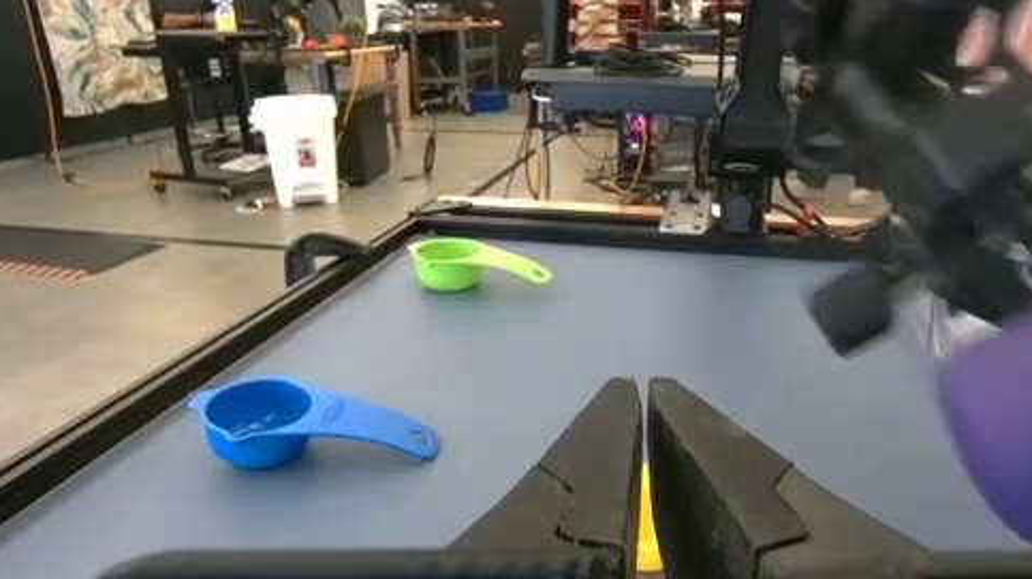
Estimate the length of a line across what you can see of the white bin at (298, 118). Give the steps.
Physical size ≈ 60.2 cm
Edges: (293, 95), (296, 201)
Size in pixels = √((296 - 293)² + (201 - 95)²) = 106 px
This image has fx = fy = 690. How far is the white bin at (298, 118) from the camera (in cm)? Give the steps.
Distance = focal length × physical size / size in pixels = 690 × 60.2 / 106 = 391.9 cm
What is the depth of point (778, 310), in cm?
59.2
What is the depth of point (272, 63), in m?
4.426
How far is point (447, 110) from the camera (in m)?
6.030
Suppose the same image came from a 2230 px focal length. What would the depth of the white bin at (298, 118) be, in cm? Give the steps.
Distance = focal length × physical size / size in pixels = 2230 × 60.2 / 106 = 1266.5 cm
